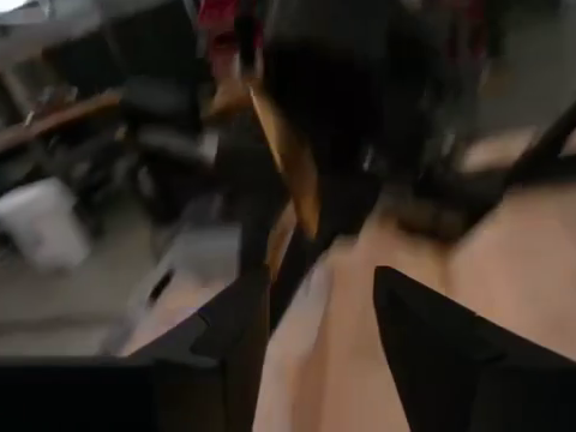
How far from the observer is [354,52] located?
5.61 inches

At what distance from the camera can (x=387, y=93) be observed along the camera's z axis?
0.158m

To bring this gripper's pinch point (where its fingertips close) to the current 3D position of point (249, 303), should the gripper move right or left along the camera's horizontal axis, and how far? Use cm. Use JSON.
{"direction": "left", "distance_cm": 2.0}

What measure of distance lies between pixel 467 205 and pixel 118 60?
4801mm

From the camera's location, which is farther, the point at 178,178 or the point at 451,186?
the point at 178,178

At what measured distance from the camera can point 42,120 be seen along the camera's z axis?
3.232 meters

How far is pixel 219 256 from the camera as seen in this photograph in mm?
501

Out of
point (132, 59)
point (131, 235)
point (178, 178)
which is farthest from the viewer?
point (132, 59)

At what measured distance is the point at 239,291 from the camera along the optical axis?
0.281 ft

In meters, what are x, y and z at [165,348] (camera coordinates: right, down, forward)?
(-0.020, 0.021, 0.062)

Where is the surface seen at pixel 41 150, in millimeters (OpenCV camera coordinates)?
(-1969, -522, 3112)

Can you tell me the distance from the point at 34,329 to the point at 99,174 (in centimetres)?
177.2

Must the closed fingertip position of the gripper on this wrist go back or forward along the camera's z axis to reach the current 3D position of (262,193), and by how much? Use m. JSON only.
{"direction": "forward", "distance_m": 0.065}

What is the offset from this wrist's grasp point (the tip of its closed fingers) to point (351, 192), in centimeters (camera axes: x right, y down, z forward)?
(1.6, -3.0, 6.3)

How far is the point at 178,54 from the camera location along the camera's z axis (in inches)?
165.97

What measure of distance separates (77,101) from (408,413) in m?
4.200

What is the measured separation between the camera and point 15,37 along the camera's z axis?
12.996 feet

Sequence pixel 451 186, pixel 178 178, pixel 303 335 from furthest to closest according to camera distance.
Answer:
pixel 303 335 > pixel 178 178 > pixel 451 186

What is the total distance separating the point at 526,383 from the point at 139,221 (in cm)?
348.9

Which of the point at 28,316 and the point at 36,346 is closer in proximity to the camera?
the point at 36,346

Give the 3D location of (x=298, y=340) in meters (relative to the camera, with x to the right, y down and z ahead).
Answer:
(0.011, 0.130, 0.405)

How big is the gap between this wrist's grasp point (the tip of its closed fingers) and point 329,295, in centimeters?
35.3

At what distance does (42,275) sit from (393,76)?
343.3cm

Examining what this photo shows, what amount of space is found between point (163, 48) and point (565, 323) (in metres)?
4.588

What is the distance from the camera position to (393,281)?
0.093 metres

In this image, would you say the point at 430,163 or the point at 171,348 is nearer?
the point at 171,348

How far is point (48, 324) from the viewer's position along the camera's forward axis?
2.277m
